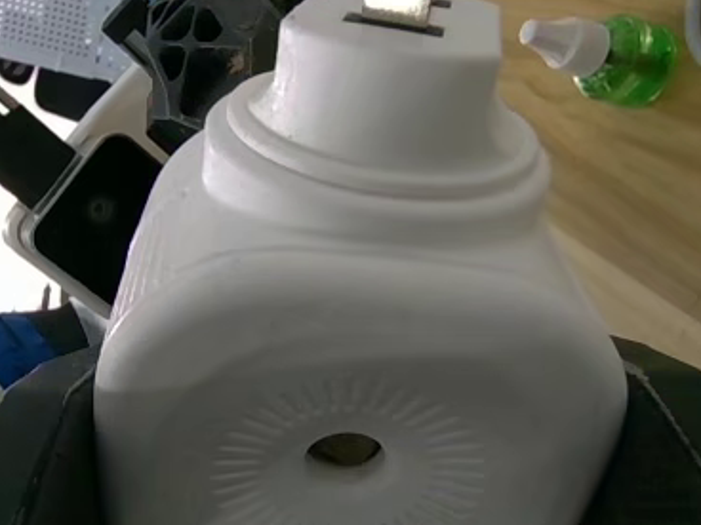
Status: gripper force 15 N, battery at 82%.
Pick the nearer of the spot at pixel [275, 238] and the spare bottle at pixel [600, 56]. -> The spot at pixel [275, 238]
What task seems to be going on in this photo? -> A gripper seems to be holding or picking up a white plastic device.
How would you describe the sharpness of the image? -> The image is somewhat soft and grainy, with little fine detail.
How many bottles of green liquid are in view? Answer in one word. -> One
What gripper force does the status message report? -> 15 N
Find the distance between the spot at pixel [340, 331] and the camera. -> 70 mm
